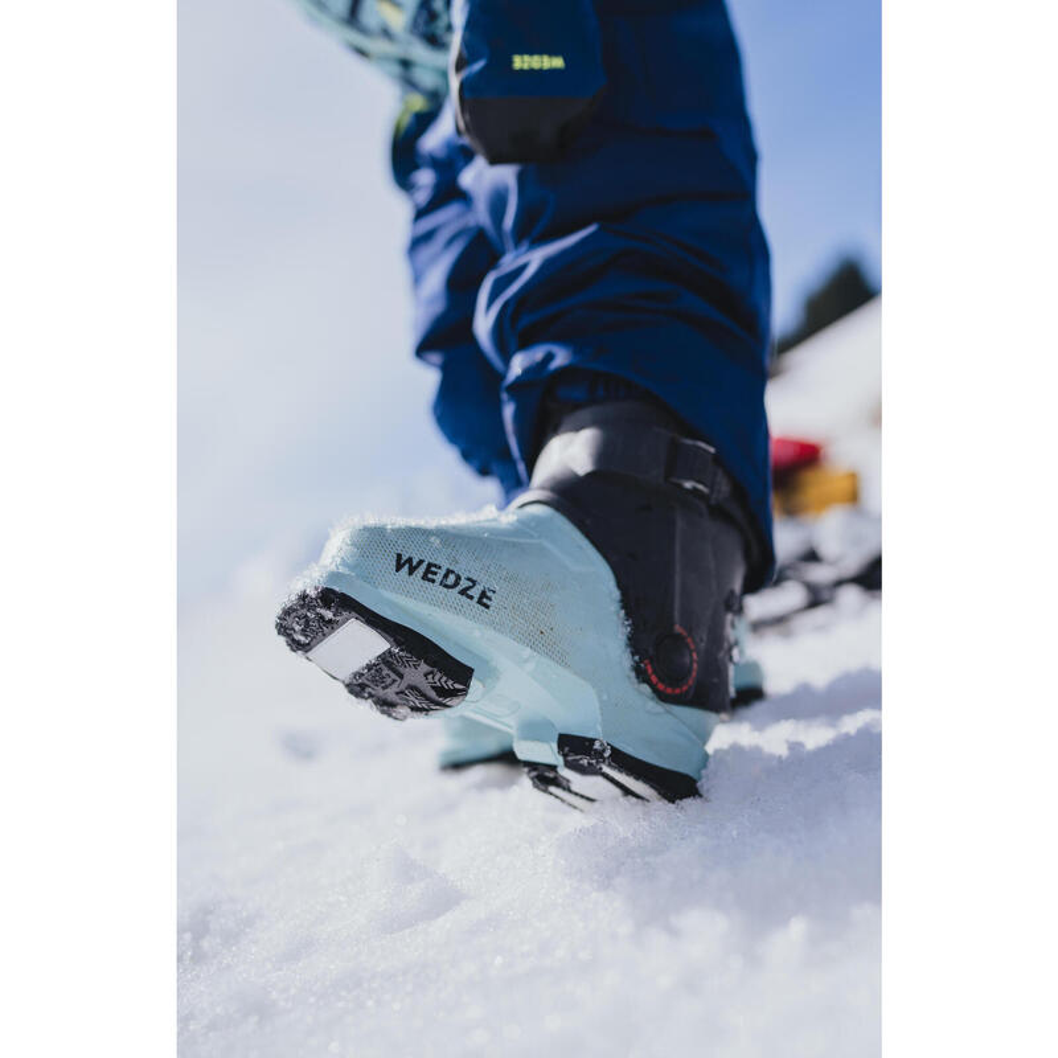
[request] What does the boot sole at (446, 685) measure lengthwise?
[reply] 0.275 metres
